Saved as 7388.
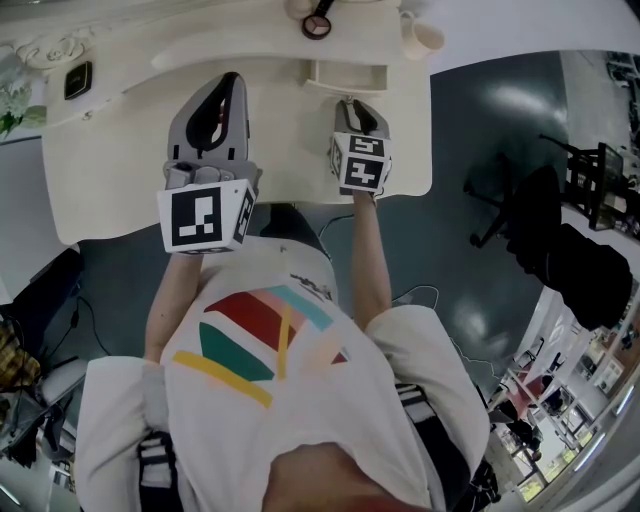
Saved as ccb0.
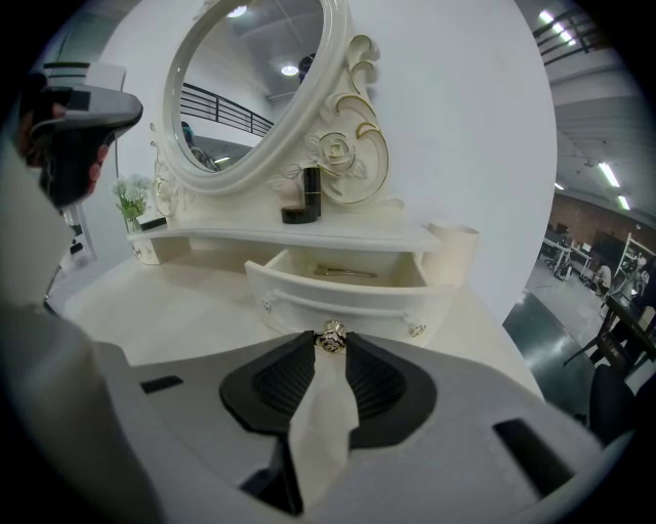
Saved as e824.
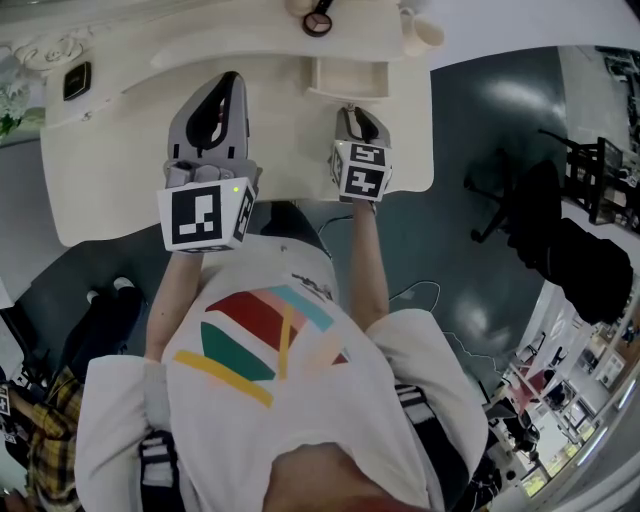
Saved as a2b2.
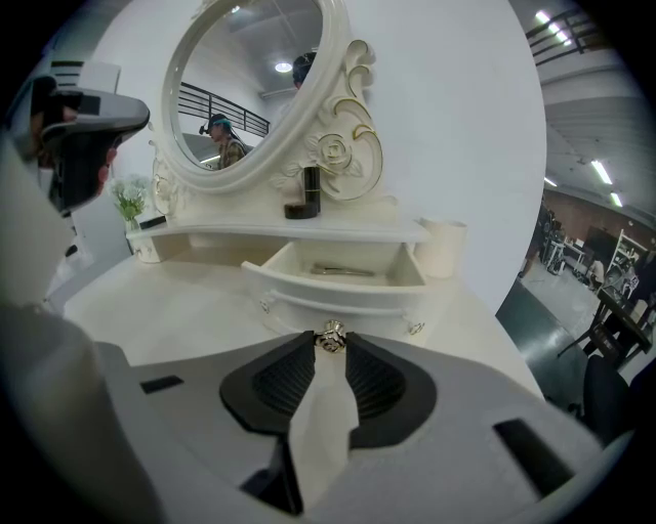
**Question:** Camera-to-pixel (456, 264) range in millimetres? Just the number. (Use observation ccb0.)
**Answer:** 182

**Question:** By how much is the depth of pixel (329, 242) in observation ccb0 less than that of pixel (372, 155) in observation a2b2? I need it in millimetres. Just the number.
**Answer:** 81

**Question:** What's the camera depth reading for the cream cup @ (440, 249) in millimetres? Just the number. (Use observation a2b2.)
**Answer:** 205

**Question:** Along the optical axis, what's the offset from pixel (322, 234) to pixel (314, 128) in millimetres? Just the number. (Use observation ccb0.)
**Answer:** 54

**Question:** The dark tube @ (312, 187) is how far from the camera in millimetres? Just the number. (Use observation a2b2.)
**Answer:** 236

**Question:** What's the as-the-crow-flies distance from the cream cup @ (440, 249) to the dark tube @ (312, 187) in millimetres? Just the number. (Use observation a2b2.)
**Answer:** 226

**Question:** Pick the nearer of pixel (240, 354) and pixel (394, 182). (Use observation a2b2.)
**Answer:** pixel (240, 354)

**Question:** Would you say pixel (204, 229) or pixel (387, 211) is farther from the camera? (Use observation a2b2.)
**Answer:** pixel (387, 211)

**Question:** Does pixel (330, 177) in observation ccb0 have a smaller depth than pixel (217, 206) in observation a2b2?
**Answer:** yes

